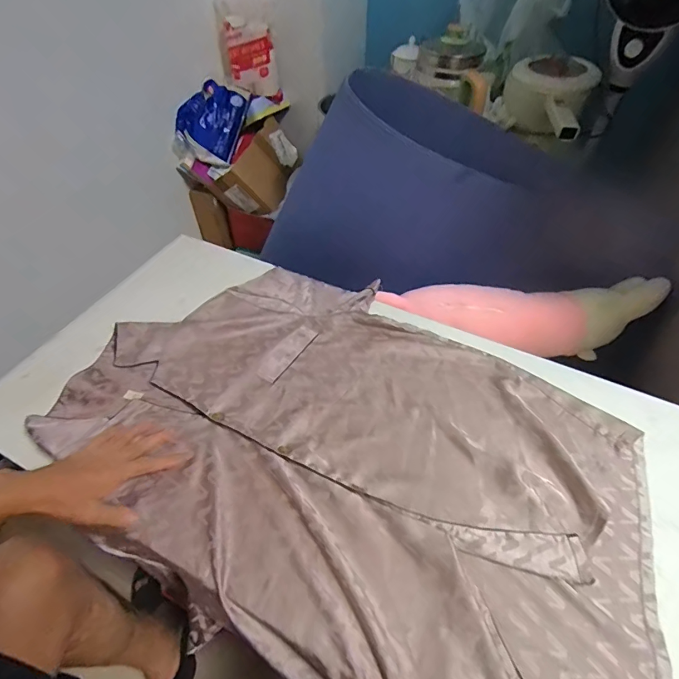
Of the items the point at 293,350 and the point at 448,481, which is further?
the point at 293,350

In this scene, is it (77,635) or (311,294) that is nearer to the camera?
(77,635)

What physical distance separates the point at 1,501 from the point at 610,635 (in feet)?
2.059

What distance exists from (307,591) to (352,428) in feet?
0.668

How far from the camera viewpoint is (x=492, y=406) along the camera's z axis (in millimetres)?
603

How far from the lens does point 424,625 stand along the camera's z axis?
0.436 m

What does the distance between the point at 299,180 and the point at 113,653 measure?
817 millimetres

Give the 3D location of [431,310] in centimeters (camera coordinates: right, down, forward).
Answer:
(17.7, -5.5, 81.3)

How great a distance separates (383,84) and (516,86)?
0.456 meters

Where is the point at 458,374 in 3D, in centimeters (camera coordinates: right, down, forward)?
(18.2, 5.4, 64.1)

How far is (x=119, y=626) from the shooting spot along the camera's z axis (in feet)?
1.857

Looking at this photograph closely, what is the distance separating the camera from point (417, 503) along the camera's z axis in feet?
1.704

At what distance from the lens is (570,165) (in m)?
0.928

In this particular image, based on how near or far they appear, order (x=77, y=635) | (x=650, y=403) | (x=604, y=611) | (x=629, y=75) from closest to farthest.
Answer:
(x=604, y=611), (x=77, y=635), (x=650, y=403), (x=629, y=75)

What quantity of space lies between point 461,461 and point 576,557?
0.515ft

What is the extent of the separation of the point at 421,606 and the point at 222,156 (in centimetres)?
112.6

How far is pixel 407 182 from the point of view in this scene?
838mm

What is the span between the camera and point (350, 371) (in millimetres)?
646

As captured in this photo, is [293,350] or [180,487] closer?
[180,487]

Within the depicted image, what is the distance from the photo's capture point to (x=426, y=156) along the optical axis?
815 mm

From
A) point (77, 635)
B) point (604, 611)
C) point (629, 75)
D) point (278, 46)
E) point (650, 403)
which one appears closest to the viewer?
point (604, 611)

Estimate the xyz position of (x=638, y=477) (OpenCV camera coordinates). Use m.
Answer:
(0.382, 0.177, 0.536)

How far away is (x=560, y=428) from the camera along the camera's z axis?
579 mm
